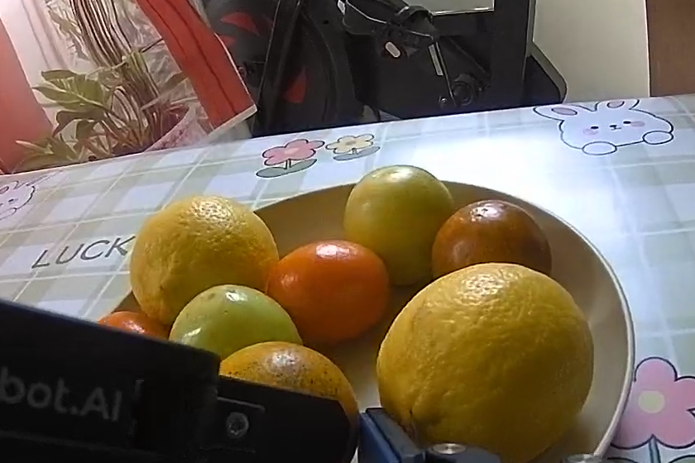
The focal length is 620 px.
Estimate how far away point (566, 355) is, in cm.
13.5
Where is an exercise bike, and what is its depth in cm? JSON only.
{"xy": [319, 40], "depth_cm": 107.2}
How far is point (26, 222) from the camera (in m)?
0.42
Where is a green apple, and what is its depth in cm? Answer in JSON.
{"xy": [223, 320], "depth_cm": 18.1}
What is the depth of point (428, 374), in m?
0.14
